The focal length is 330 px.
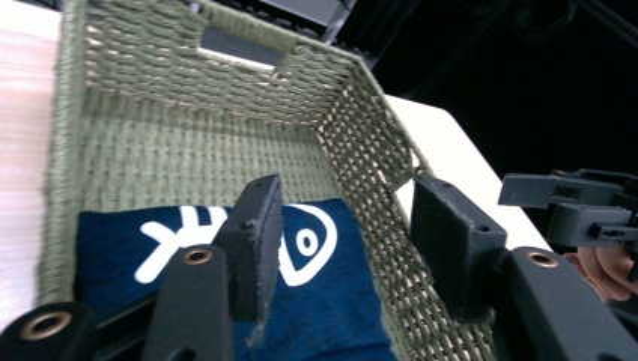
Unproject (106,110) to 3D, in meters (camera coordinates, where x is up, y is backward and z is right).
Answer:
(0.062, -0.288, -0.189)

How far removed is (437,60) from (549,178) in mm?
1656

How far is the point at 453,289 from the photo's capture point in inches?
3.15

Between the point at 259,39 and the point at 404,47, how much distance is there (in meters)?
1.581

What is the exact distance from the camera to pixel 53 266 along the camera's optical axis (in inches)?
4.29

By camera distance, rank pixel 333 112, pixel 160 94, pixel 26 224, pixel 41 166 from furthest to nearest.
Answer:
pixel 333 112
pixel 160 94
pixel 41 166
pixel 26 224

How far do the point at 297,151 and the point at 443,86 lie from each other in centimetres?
159.4

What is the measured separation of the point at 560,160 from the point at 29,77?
1658 millimetres

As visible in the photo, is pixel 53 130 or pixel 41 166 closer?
pixel 53 130

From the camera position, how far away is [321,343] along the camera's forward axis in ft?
0.696

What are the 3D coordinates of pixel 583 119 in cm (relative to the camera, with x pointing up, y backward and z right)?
(24.9, -131.6, 107.2)

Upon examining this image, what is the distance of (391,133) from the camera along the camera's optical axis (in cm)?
32.1

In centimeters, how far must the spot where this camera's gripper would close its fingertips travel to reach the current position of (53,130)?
12.6

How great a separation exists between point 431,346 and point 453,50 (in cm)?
165.2

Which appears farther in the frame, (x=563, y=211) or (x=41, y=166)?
(x=41, y=166)

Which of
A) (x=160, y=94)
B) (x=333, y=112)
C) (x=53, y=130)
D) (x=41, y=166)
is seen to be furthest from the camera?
(x=333, y=112)

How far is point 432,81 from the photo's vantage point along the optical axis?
5.607 ft

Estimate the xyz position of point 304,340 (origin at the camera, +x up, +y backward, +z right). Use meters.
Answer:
(-0.102, -0.207, -0.009)

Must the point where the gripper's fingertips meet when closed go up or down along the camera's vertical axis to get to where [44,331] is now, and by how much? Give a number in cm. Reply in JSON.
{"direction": "down", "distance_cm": 1.6}

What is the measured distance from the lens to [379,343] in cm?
23.7

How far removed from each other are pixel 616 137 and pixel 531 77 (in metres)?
0.413

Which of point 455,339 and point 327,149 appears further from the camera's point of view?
point 327,149

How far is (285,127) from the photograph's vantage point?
0.407 m

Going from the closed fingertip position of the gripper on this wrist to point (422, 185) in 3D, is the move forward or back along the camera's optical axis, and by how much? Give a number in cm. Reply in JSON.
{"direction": "back", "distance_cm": 1.8}

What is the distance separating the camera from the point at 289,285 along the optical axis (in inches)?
8.79

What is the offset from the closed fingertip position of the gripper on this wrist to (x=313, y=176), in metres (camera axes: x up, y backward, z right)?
(0.012, -0.265, -0.016)

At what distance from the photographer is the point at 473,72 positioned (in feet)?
5.440
